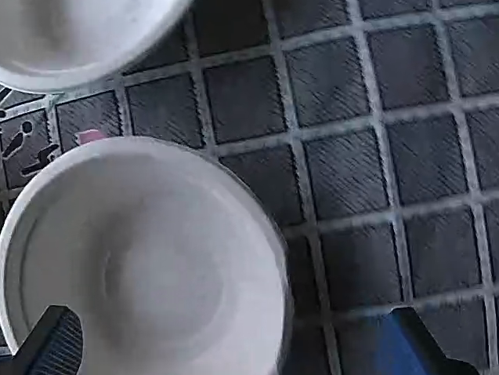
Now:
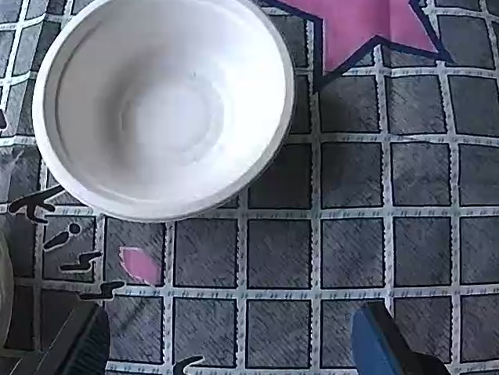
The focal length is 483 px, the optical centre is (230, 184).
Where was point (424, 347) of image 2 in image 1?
[434, 178]
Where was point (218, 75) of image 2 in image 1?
out of view
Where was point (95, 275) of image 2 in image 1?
hidden
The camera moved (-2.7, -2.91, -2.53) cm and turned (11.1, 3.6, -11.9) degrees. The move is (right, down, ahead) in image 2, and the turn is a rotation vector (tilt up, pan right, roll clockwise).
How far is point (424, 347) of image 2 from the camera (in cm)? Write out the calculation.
In image 1: (434, 178)
Lens distortion: too large to triangulate
Estimated depth ≈ 20.9 cm
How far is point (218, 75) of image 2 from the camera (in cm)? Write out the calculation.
In image 1: out of view, so can't triangulate
Estimated depth ≈ 24.6 cm
